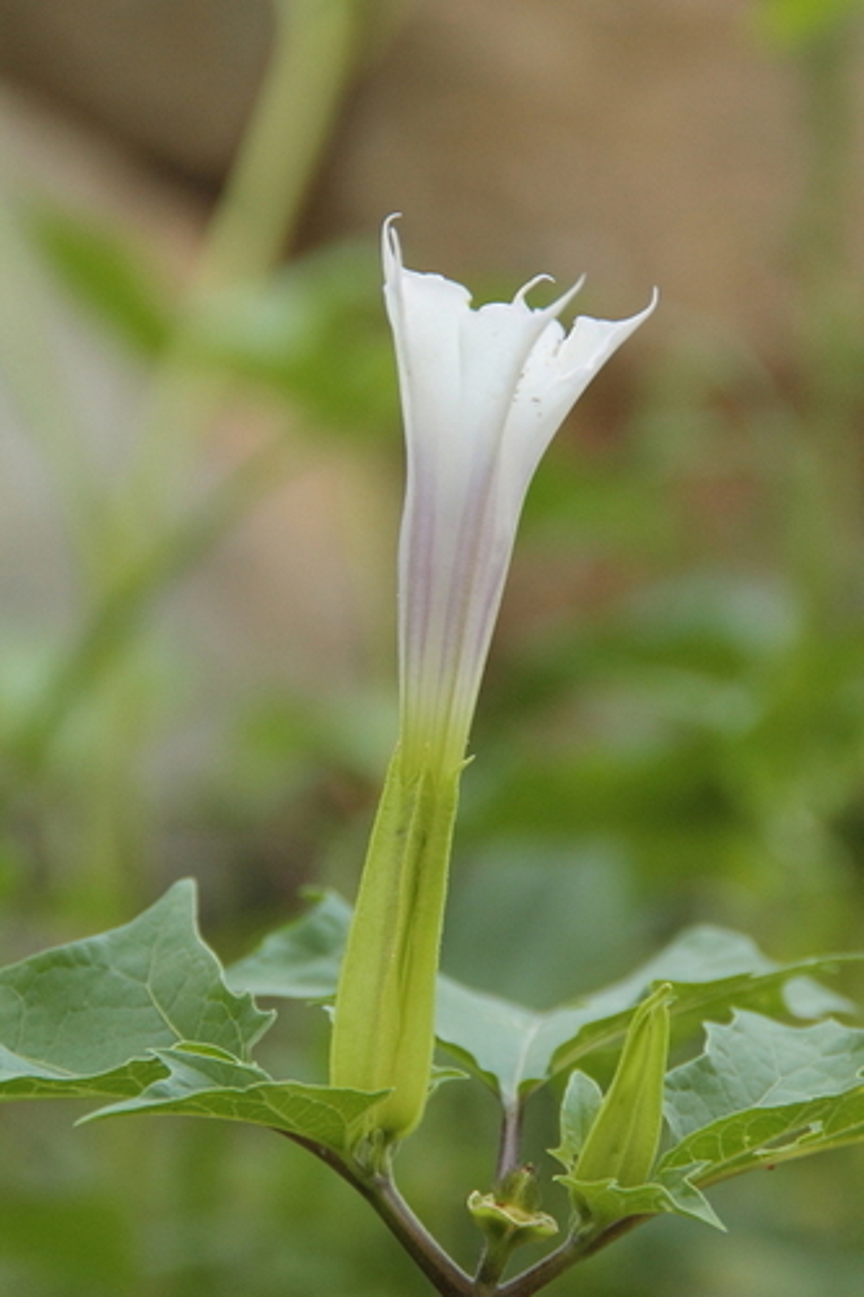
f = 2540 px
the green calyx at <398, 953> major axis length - 4 cm
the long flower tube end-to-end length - 8 cm
